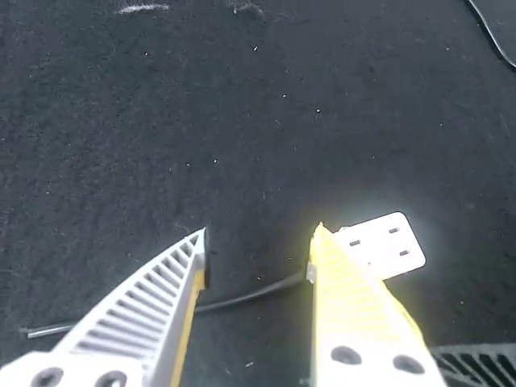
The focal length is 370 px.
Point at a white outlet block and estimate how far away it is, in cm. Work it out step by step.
Location: (379, 243)
Edges: (372, 220), (391, 276)
Size in pixels = sqrt((391 - 372)^2 + (276 - 220)^2) = 59 px
Physical size ≈ 2.9 cm
Distance = focal length * physical size / size in pixels = 370 * 2.9 / 59 = 18.2 cm
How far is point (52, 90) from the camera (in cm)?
21.6
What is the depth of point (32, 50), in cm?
22.7
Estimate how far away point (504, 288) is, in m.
0.198
